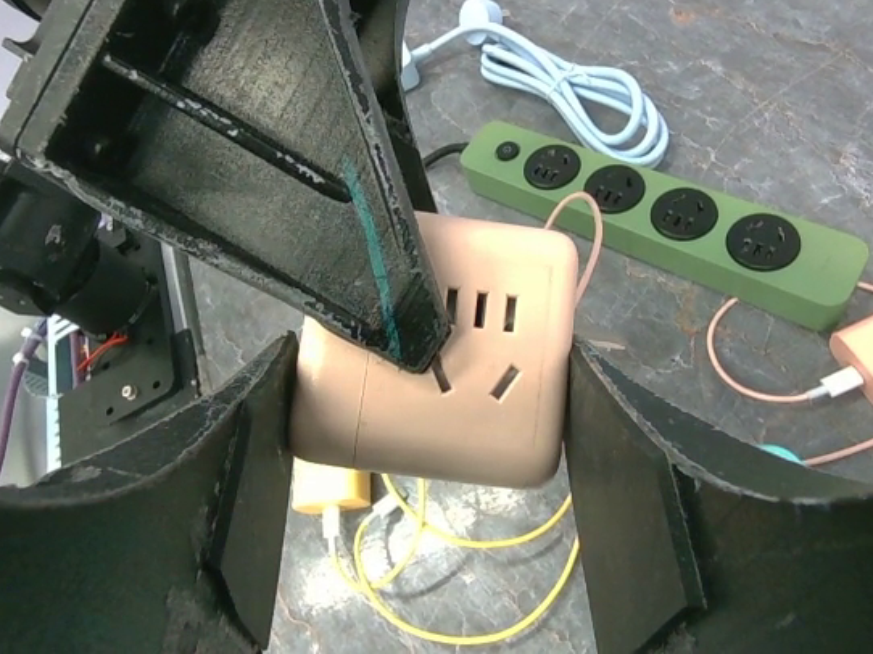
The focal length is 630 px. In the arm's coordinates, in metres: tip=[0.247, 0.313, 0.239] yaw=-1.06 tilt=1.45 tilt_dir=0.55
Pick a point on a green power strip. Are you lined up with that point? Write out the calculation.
Green power strip: pixel (670, 218)
Going straight down, the gripper lands at: (433, 356)
Gap right in the picture: about 0.084 m
Gap up in the picture: about 0.157 m
Picture right, in the arm's axes = (cos(yaw), sin(yaw)) = (cos(-1.06), sin(-1.06)) = (0.489, -0.872)
Picture up, in the arm's axes = (-sin(yaw), cos(yaw)) = (0.872, 0.489)
Move = gap right * picture right + gap up * picture up = 0.084 * (0.489, -0.872) + 0.157 * (0.872, 0.489) = (0.178, 0.004) m
New position = tip + move = (0.247, 0.313) + (0.178, 0.004) = (0.425, 0.317) m
Length of the move = sqrt(0.178^2 + 0.004^2) = 0.178 m
Lined up (within 0.02 m)? 0.178 >= 0.02, so no
